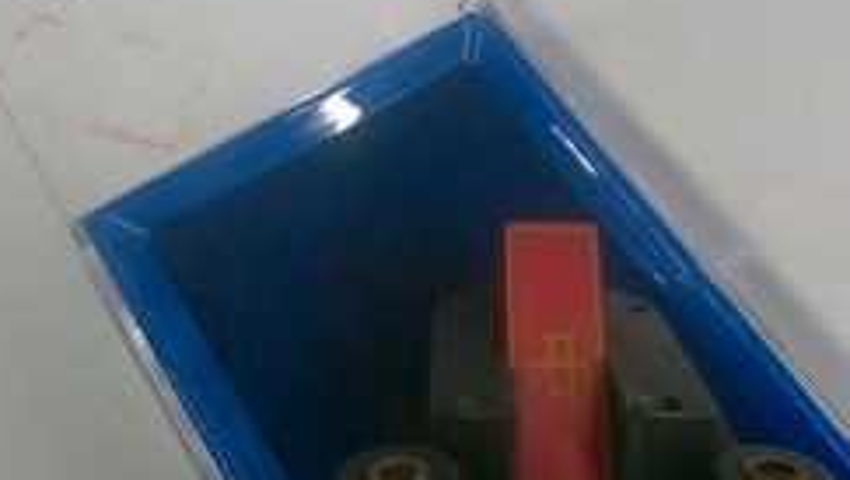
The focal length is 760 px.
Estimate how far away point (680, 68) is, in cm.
16.0
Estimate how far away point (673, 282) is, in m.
0.125
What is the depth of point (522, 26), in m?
0.163
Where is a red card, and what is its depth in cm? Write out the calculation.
Position in the image: (557, 366)
Edge pixels: (513, 376), (607, 372)
Span in the image = √((607 − 513)² + (376 − 372)²) = 94 px
True span ≈ 1.1 cm
Depth = focal length × true span / span in the image = 760 × 1.1 / 94 = 8.9 cm
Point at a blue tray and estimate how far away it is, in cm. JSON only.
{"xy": [239, 261], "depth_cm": 12.6}
